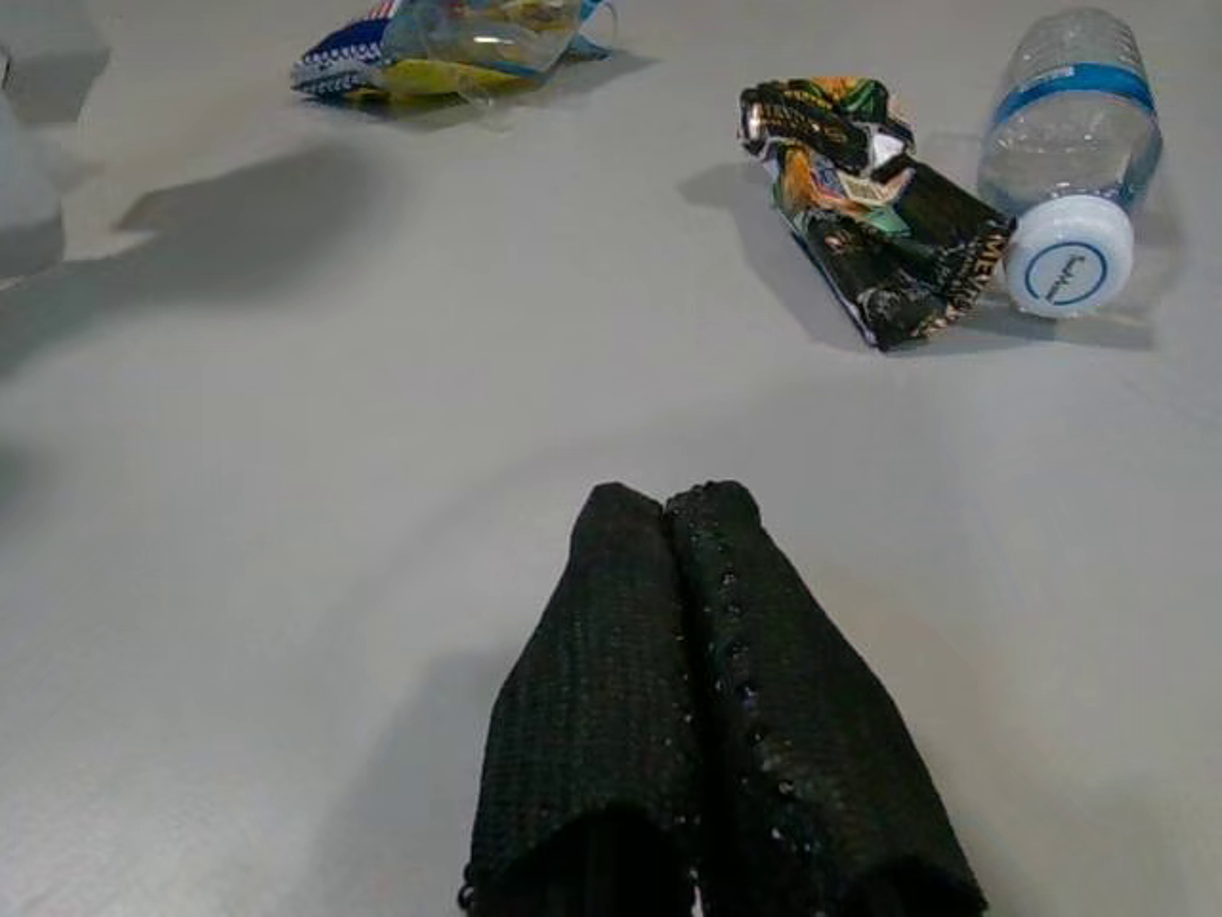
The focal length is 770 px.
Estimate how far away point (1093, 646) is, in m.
0.140
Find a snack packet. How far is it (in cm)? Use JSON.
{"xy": [413, 48], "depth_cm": 34.1}
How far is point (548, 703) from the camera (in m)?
0.062
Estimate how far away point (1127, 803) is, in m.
0.120
